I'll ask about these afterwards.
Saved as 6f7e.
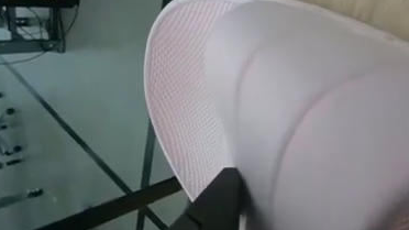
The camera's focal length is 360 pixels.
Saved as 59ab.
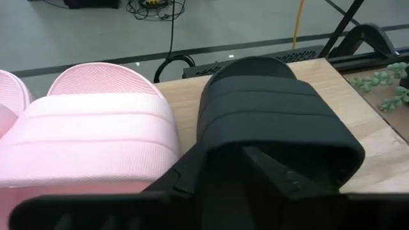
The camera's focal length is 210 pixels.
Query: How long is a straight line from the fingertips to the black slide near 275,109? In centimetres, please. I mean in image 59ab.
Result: 3.9 cm
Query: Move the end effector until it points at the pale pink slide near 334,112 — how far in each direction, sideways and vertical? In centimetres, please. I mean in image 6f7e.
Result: Right 1.5 cm, up 2.9 cm
